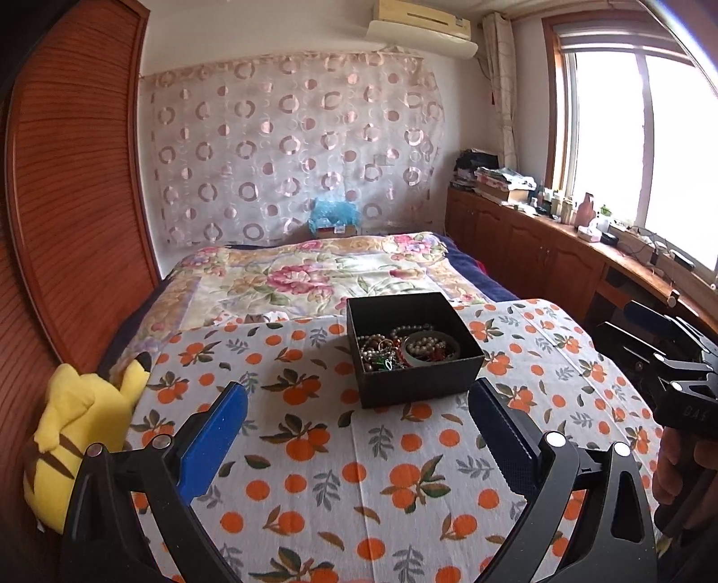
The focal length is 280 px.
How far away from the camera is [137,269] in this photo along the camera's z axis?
35.21 inches

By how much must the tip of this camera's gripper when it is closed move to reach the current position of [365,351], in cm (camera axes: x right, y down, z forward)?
(0.8, 2.1, 20.1)

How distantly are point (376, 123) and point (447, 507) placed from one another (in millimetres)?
2196

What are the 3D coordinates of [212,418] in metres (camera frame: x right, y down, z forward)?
(-0.051, 0.039, 0.080)

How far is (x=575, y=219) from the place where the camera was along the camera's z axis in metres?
1.212

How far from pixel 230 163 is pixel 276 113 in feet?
1.592

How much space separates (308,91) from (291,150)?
1.559ft

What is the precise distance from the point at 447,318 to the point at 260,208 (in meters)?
1.930

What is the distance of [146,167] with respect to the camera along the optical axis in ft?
4.728

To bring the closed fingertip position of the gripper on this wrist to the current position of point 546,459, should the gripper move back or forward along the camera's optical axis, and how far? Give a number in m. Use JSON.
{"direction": "back", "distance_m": 0.075}

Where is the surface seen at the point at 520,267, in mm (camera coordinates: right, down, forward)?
(1009, -236, 1500)

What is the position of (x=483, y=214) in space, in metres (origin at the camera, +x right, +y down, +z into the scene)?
(0.903, -0.655, 1.774)

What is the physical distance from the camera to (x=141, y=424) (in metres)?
0.223

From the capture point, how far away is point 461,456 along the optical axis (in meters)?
0.222

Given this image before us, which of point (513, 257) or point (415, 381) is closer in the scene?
point (415, 381)

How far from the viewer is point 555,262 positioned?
4.011 ft

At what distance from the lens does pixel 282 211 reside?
6.443ft

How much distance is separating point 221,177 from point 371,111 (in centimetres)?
121.2

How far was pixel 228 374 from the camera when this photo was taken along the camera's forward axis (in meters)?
0.304

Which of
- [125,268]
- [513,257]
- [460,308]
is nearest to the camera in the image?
[460,308]

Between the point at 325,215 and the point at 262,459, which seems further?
the point at 325,215

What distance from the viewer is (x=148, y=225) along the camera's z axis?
167.0 centimetres

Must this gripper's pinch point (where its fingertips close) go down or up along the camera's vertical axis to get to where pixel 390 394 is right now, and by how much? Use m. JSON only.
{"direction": "down", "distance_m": 0.053}

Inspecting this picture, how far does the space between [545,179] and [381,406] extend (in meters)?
2.091

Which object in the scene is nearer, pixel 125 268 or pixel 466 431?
pixel 466 431

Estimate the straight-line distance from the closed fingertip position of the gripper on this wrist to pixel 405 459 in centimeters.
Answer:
14.8

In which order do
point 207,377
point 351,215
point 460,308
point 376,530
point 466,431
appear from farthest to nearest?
1. point 351,215
2. point 460,308
3. point 207,377
4. point 466,431
5. point 376,530
